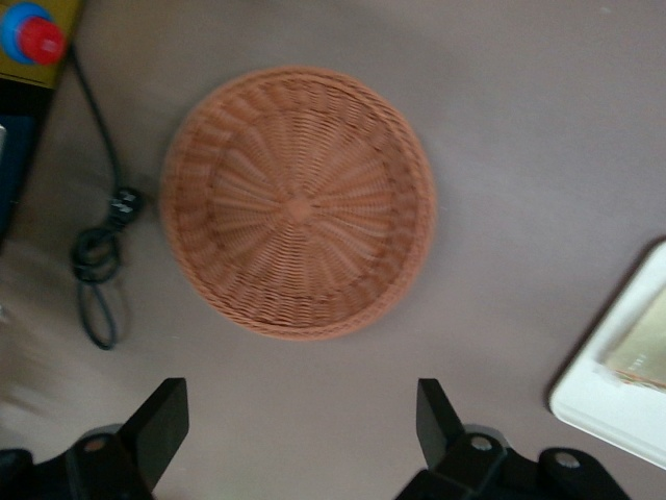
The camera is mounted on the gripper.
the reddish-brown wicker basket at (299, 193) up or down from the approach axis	up
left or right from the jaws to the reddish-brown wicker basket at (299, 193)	left
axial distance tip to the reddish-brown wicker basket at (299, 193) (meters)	0.317
